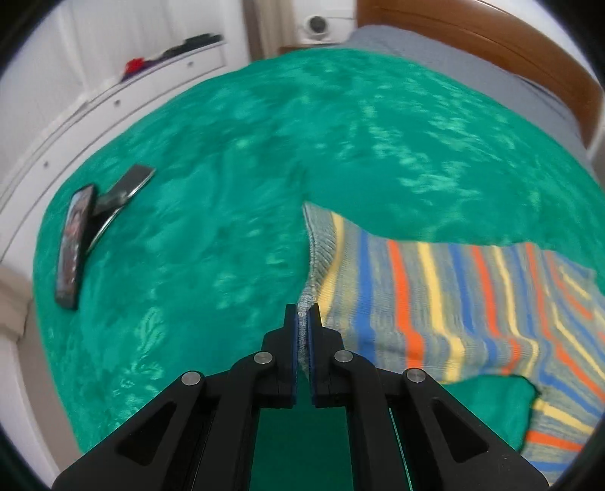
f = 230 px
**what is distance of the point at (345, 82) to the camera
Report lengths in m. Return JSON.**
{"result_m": 0.369}

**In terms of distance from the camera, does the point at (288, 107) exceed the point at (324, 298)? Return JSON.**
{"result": true}

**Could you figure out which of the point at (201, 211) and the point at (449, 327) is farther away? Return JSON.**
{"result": "point at (201, 211)"}

